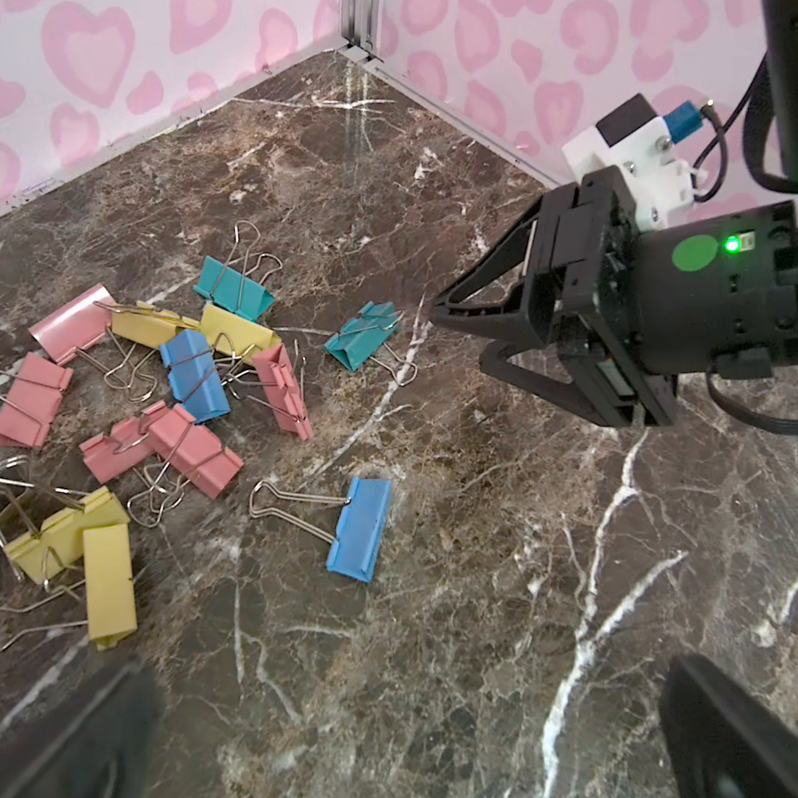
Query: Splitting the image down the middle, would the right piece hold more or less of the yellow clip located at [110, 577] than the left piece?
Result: less
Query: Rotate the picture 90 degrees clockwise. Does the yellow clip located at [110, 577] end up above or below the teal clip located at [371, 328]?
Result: above
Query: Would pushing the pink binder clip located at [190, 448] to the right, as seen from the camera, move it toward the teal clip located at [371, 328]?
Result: yes
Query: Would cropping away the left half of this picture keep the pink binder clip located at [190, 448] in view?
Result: no
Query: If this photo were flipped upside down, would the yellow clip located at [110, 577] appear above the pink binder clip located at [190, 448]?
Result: yes
